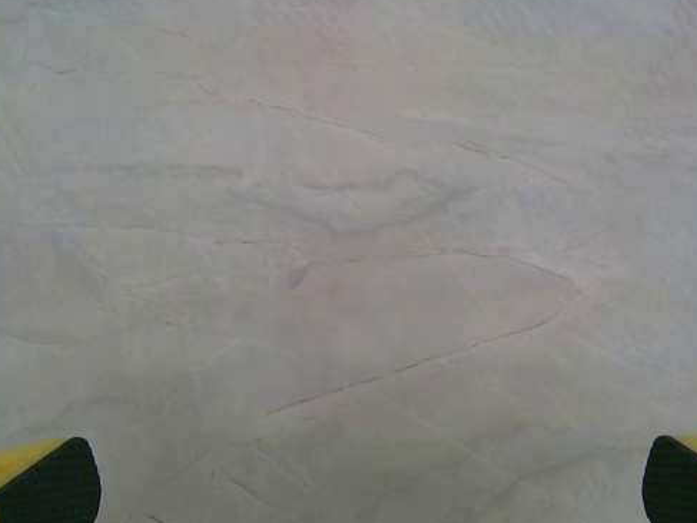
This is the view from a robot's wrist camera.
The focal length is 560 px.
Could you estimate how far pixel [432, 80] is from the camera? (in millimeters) I'd say 285mm.
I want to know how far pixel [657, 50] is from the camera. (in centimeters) Roughly 31.1cm.
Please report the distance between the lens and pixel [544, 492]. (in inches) Around 6.2in.
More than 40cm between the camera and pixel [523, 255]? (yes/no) No.
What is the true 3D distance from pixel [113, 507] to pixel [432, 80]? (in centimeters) Around 23.2cm.
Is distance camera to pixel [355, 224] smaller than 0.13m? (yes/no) No.
